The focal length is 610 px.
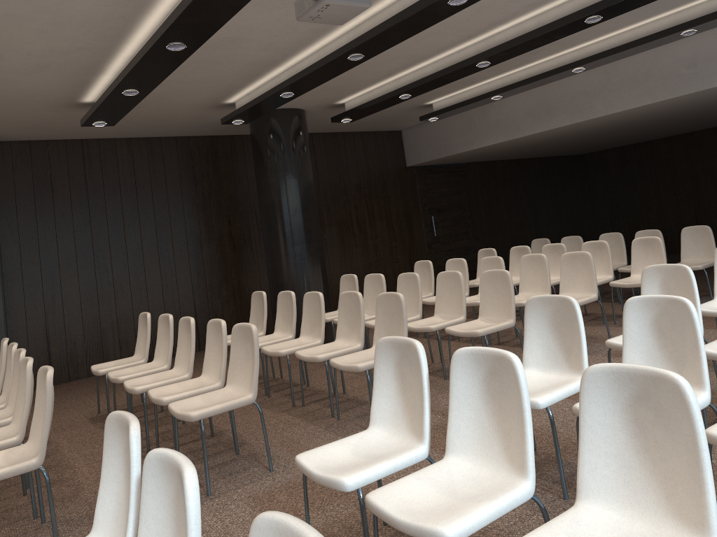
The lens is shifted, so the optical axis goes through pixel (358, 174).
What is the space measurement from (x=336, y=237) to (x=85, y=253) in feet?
13.0

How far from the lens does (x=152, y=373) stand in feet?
17.2

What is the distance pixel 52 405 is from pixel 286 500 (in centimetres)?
137

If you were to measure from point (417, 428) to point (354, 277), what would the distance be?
184 inches

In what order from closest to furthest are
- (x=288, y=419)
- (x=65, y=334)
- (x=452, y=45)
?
(x=288, y=419) → (x=452, y=45) → (x=65, y=334)

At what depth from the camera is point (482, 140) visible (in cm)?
990

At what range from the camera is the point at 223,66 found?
19.4ft

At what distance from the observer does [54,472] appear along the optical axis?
4.39m

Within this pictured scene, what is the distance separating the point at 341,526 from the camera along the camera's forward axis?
2994mm

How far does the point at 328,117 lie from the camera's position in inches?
366

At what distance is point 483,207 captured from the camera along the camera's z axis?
1247 centimetres

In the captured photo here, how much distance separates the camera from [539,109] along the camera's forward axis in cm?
893

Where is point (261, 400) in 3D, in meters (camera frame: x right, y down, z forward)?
(-0.89, 2.07, 5.60)

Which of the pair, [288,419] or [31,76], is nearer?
[288,419]

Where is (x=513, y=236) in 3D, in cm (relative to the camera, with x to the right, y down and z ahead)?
(324, 132, 1284)

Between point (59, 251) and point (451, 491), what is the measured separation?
7.18m

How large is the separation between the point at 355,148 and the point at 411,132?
1157 millimetres

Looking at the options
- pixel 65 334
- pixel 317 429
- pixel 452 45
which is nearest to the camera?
pixel 317 429

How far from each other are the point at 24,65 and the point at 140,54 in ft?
4.02

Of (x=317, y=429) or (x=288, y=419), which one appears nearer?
(x=317, y=429)

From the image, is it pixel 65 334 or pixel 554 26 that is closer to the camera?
pixel 554 26

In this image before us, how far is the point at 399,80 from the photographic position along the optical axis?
737cm

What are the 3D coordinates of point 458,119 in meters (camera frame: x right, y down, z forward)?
(1.69, -0.92, 10.29)
